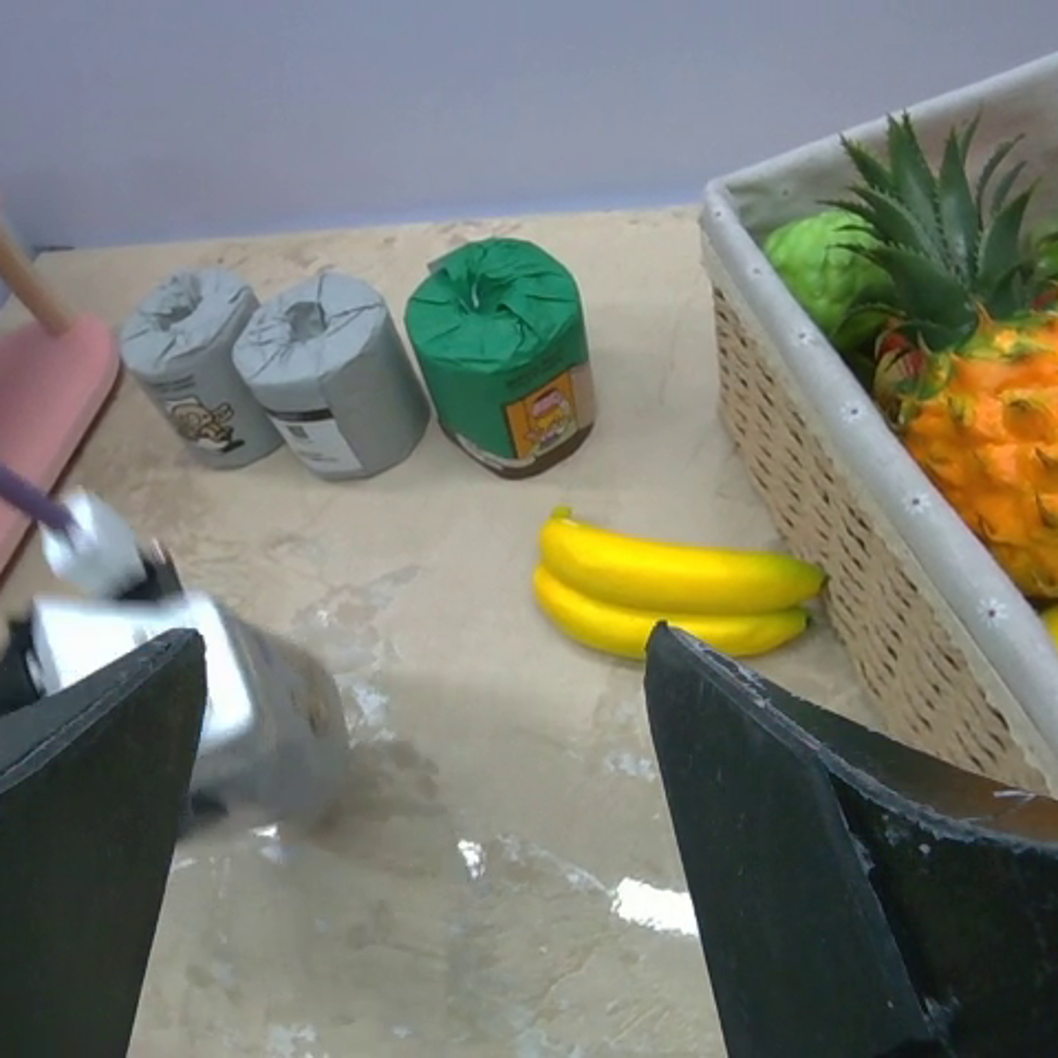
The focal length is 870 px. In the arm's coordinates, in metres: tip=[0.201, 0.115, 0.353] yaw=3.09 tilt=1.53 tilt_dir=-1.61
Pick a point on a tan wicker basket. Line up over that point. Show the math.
Tan wicker basket: pixel (964, 671)
Where the gripper would land: (640, 993)
Error right in the image ≈ 0.148 m
Error up in the image ≈ 0.084 m
Image right, in the arm's axes = (cos(yaw), sin(yaw)) = (cos(3.09), sin(3.09)) = (-0.999, 0.052)
Image up, in the arm's axes = (-sin(yaw), cos(yaw)) = (-0.052, -0.999)
Move = error right × image right + error up × image up = 0.148 × (-0.999, 0.052) + 0.084 × (-0.052, -0.999) = (-0.152, -0.076) m
New position = tip + move = (0.201, 0.115) + (-0.152, -0.076) = (0.049, 0.039) m
Distance to move = √((-0.152)² + (-0.076)²) = 0.170 m
Lined up already (within 0.02 m)? 0.170 ≥ 0.02, so no
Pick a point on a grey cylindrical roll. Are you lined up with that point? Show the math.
Grey cylindrical roll: pixel (320, 358)
Where the gripper would land: (640, 993)
Error right in the image ≈ -0.141 m
Error up in the image ≈ 0.356 m
Image right, in the arm's axes = (cos(yaw), sin(yaw)) = (cos(3.09), sin(3.09)) = (-0.999, 0.052)
Image up, in the arm's axes = (-sin(yaw), cos(yaw)) = (-0.052, -0.999)
Move = error right × image right + error up × image up = -0.141 × (-0.999, 0.052) + 0.356 × (-0.052, -0.999) = (0.122, -0.363) m
New position = tip + move = (0.201, 0.115) + (0.122, -0.363) = (0.323, -0.248) m
Distance to move = √(0.122² + (-0.363)²) = 0.383 m
Lined up (within 0.02 m)? 0.383 ≥ 0.02, so no
